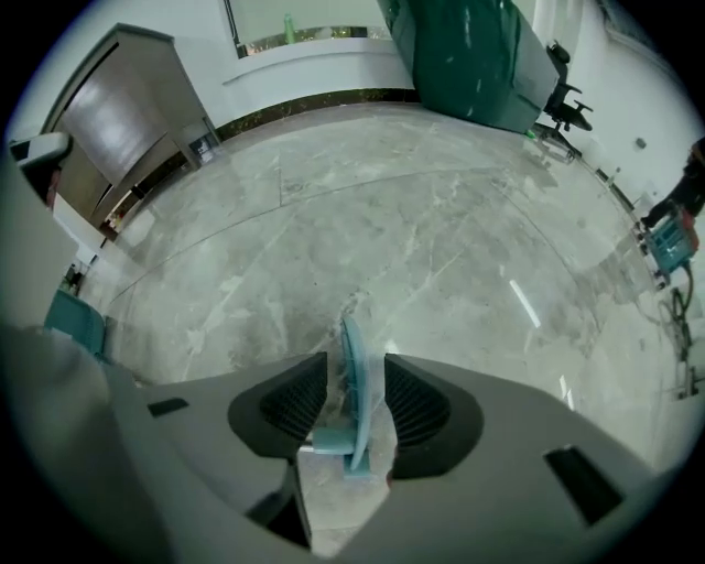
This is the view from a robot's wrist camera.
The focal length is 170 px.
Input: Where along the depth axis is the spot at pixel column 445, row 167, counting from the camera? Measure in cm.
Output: 29.2
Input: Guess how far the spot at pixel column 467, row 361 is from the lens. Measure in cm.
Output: 12.9
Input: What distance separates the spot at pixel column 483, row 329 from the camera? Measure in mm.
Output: 141
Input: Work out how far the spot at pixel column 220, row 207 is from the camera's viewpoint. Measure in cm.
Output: 28.0
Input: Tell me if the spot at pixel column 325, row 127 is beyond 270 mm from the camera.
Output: yes
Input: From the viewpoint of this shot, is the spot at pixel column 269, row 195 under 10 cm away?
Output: no
